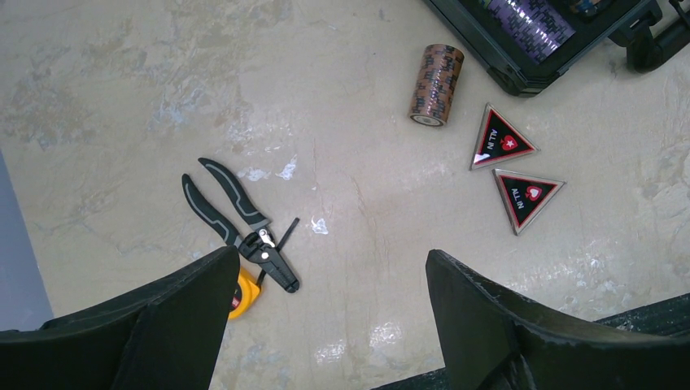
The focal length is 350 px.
Tell me the gap between the fingertips and the triangular marker at column 528, row 191.
27.3 cm.

Tell me if the handle at column 257, row 221 is further right than the fingers.
Nope.

Robot, how far forward along the gripper's axis is the handle at column 257, row 221 from your fingertips?
15.0 cm.

